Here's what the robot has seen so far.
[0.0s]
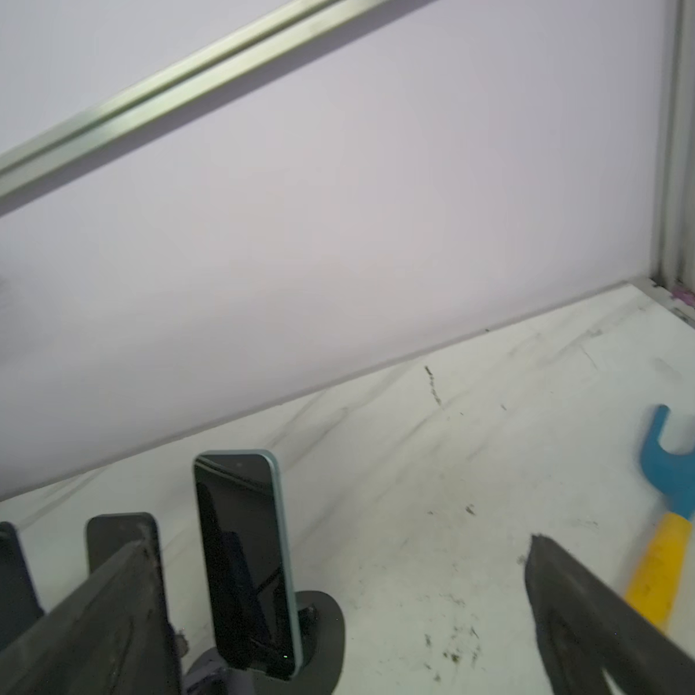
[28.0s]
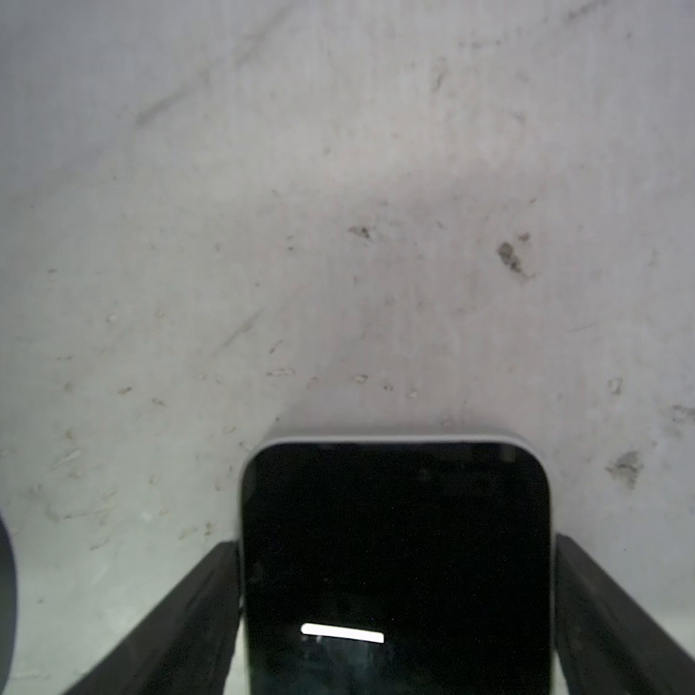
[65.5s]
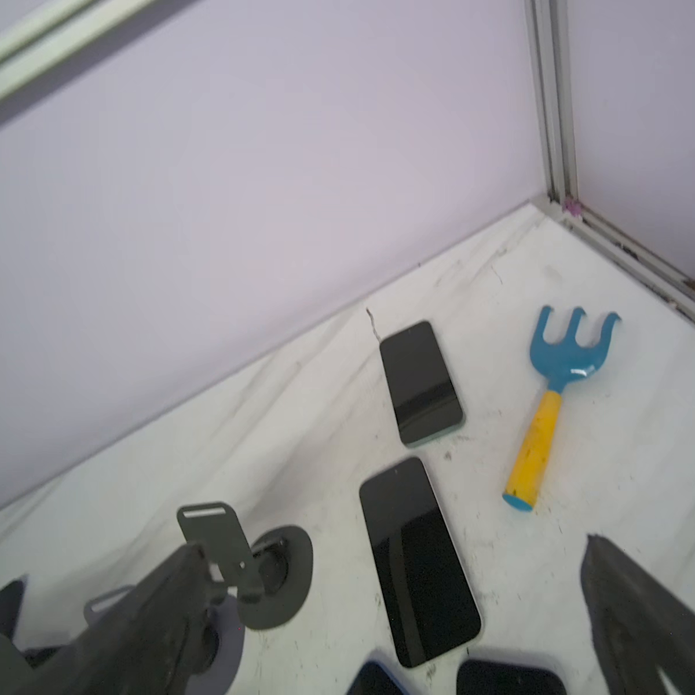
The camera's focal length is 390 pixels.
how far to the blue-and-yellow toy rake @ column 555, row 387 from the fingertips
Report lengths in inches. The gap between the jaw tips and the blue-and-yellow toy rake @ column 555, row 387 is about 12.2 inches.
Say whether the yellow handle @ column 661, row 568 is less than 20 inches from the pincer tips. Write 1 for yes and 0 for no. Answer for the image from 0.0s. 1
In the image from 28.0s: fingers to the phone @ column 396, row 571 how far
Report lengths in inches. The phone @ column 396, row 571 lies roughly 0.3 inches from the fingertips.
